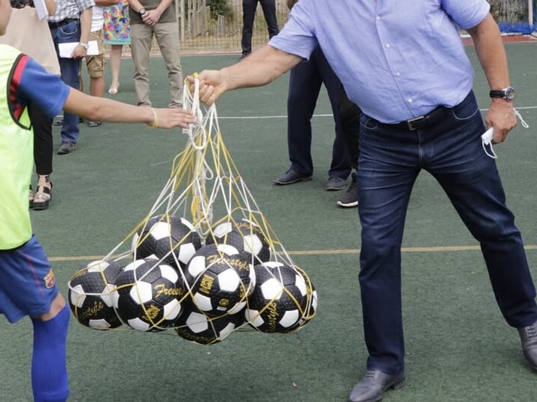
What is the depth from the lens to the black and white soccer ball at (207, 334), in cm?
323.4
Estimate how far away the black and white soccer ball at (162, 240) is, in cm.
342.2
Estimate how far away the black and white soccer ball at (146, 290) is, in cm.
315.6
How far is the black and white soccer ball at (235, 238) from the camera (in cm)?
346.1
